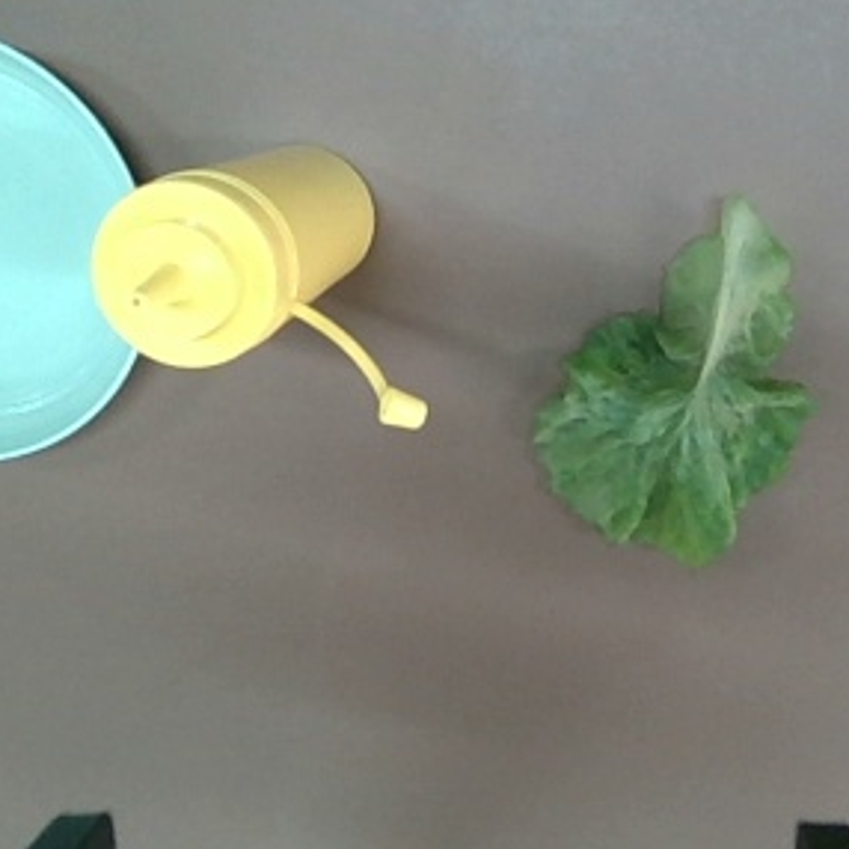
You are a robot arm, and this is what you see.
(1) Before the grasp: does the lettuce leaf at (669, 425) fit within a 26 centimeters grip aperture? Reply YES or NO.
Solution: YES
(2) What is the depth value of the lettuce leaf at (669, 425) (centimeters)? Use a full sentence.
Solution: The estimated depth of the lettuce leaf at (669, 425) from the camera is 52.8 centimeters.
